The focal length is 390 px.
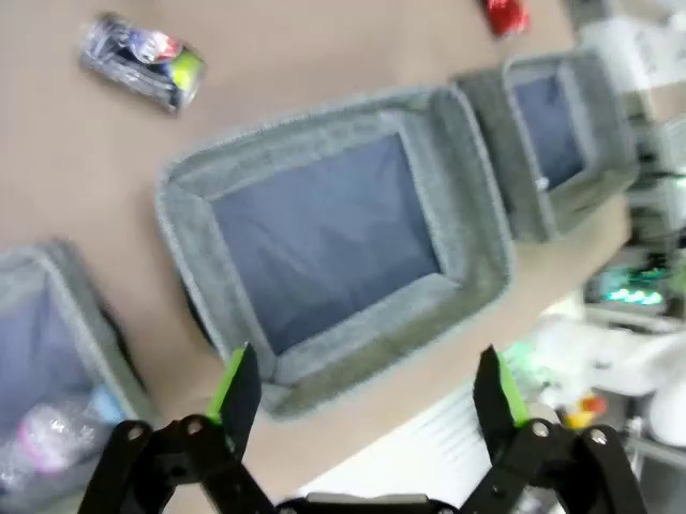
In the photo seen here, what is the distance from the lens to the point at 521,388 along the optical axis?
2.333ft

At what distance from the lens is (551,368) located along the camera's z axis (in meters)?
0.670

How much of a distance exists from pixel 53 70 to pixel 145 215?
17.5cm

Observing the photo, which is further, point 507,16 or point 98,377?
point 507,16

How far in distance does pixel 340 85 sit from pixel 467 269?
24.3cm

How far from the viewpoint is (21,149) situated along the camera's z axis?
0.813 feet

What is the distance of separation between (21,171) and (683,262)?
1.953 m

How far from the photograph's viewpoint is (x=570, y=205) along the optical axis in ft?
1.650

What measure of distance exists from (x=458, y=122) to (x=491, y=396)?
0.301 m

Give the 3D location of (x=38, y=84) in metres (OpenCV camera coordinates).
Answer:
(-0.283, -0.163, 0.245)

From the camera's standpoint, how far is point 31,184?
25.7 cm

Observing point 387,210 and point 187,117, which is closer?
point 187,117

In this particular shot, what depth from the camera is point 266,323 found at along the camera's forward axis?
352 millimetres

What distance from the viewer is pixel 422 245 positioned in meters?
0.418

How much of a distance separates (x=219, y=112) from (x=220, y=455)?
0.312 m

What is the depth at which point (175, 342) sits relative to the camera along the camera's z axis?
324 mm

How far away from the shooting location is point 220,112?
32.5 cm

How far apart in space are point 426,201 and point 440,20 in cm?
24.3

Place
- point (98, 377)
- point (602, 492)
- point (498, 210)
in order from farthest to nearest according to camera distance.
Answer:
point (498, 210) > point (98, 377) > point (602, 492)

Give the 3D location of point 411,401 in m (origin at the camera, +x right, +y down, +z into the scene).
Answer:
(0.075, 0.163, 0.433)

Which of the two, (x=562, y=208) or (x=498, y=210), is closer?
(x=498, y=210)

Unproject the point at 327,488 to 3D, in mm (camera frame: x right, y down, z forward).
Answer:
(-32, 369, 559)

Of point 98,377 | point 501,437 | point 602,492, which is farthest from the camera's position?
point 98,377
